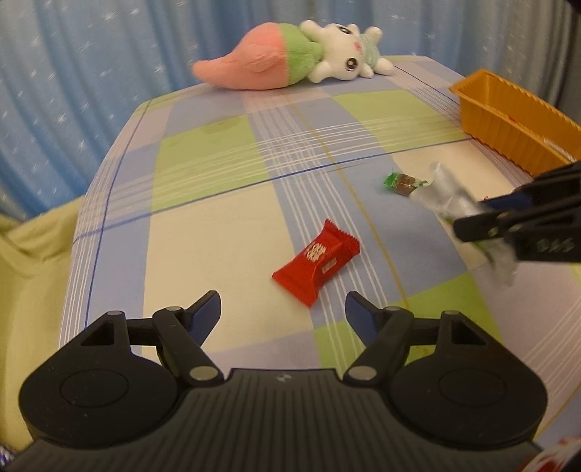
Q1. I'm trying to figure out if point (376, 66) or point (254, 296) is closer to the camera. Which? Reply in plain English.
A1. That would be point (254, 296).

Q2. Where in the image do you see a red snack pack, and how far from the camera (in centimeters)? (Use "can't see it" if it's out of view.)
A2. (317, 261), 19.8cm

Q3. What's the distance to point (380, 351) from the camera position? Reply in plain English.
A3. The camera is 6.9cm from point (380, 351).

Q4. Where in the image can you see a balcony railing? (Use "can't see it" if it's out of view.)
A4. can't see it

